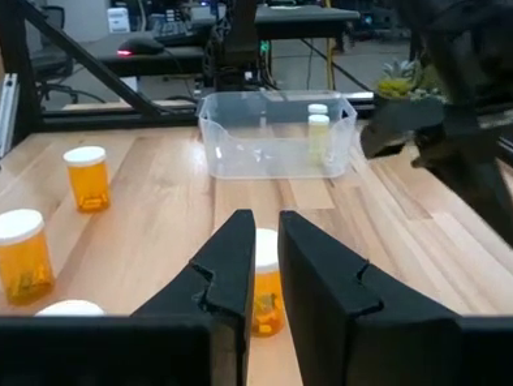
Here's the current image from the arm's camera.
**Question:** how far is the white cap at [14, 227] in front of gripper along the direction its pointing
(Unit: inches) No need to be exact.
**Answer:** About 8 inches

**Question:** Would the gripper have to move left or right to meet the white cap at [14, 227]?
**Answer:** Left

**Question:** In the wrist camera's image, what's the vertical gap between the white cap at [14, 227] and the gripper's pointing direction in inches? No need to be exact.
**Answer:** 4 inches down

